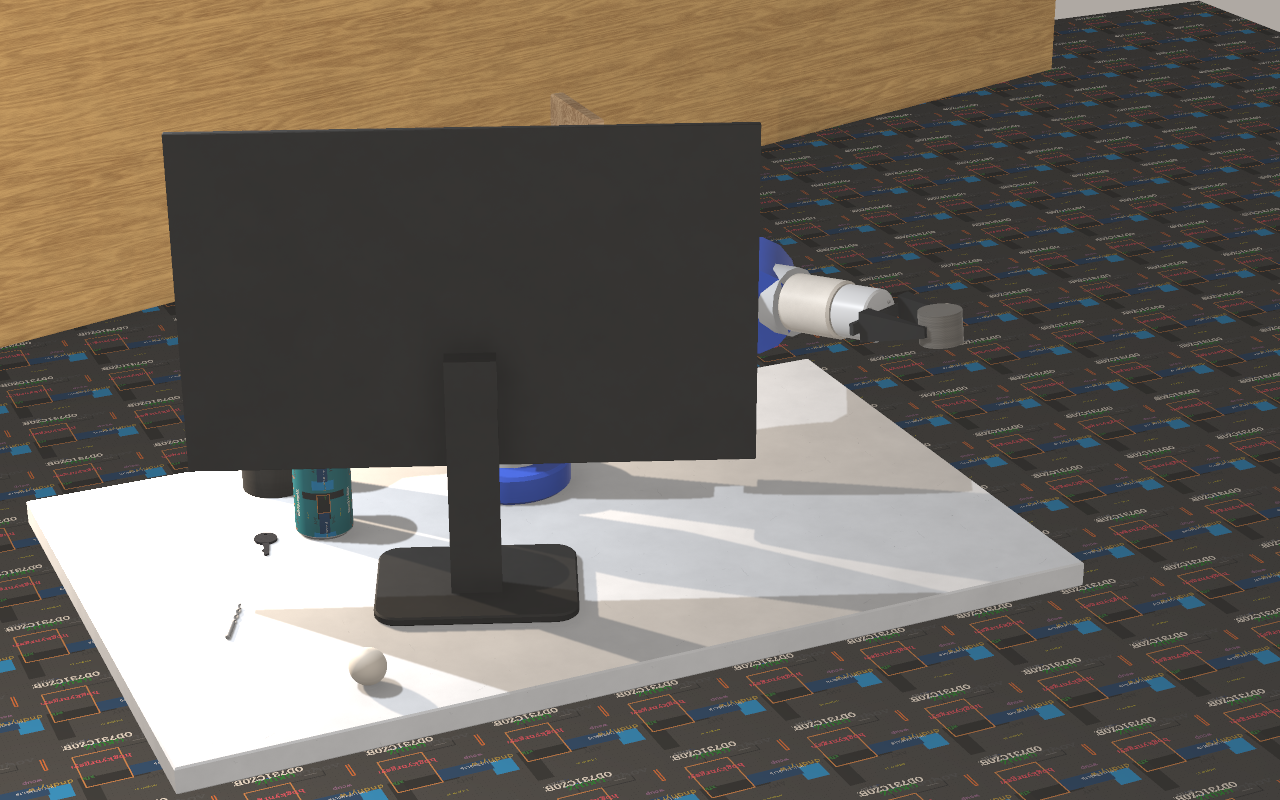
The depth of the key at column 265, row 541 is 2.92 metres.
In the real scene, the monitor at column 467, row 319 and the key at column 265, row 541 are separated by 0.41 metres, point to point.
The camera is separated from the monitor at column 467, row 319 by 2.69 metres.
Relative to the camera, the ball at column 367, row 666 sits at a depth of 2.61 metres.
The camera depth at point column 740, row 38 is 7.13 metres.
